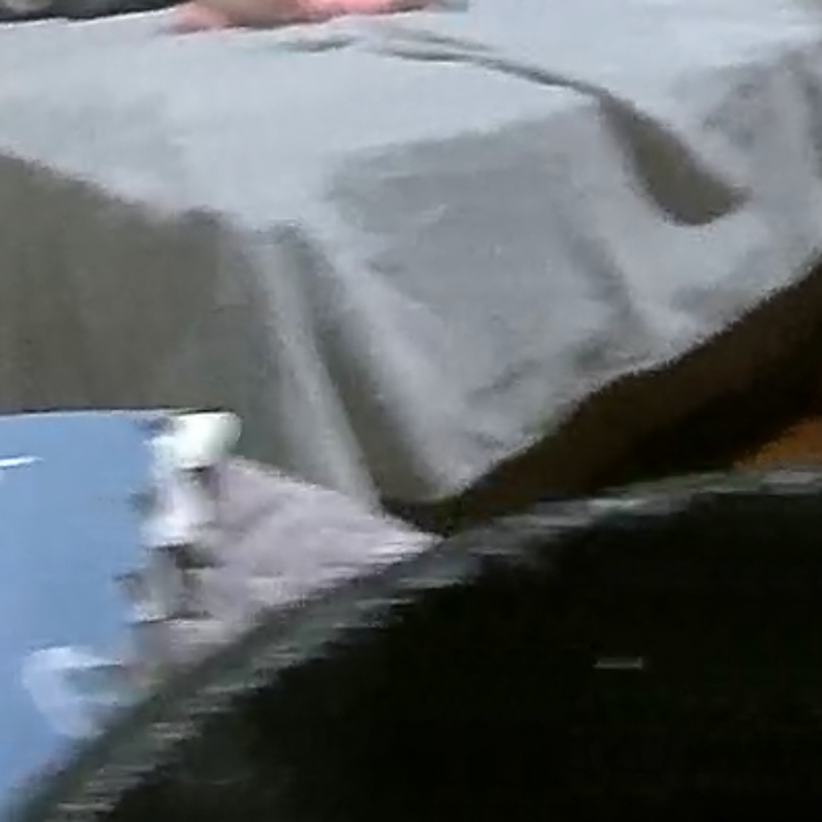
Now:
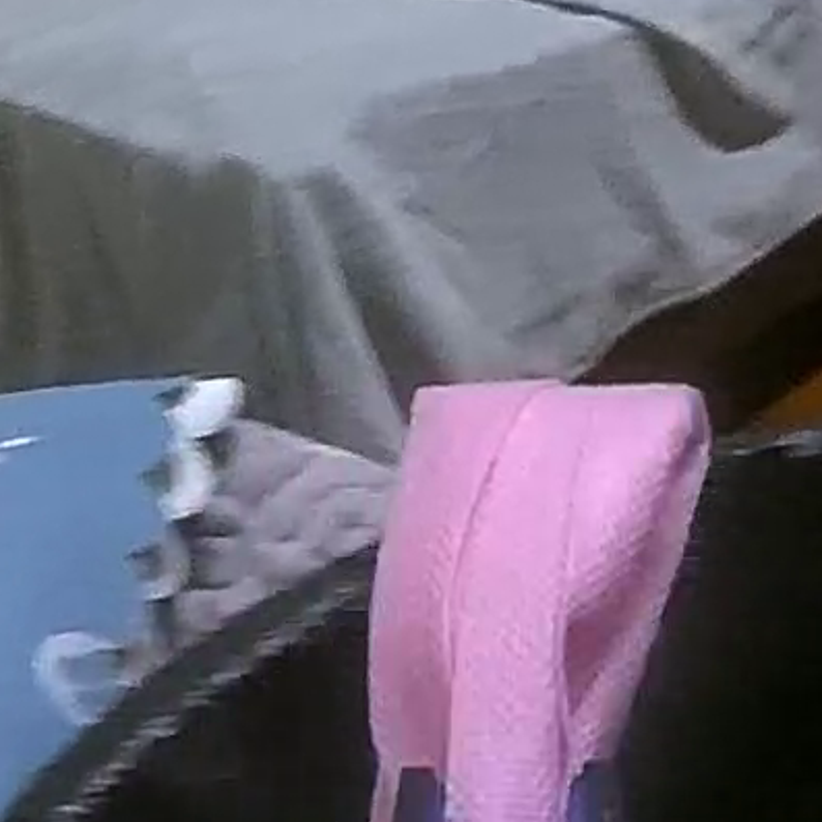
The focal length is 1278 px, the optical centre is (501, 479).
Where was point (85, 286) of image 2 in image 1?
[44, 331]
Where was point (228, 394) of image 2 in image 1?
[218, 427]
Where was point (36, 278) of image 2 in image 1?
out of view
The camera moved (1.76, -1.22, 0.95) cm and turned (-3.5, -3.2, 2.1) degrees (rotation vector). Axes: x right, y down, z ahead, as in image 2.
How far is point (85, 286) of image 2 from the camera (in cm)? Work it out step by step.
Match in image 1: (44, 331)
Lens distortion: too large to triangulate
Depth ≈ 113.5 cm
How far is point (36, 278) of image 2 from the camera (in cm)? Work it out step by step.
Match in image 1: out of view, so can't triangulate
Depth ≈ 123.4 cm
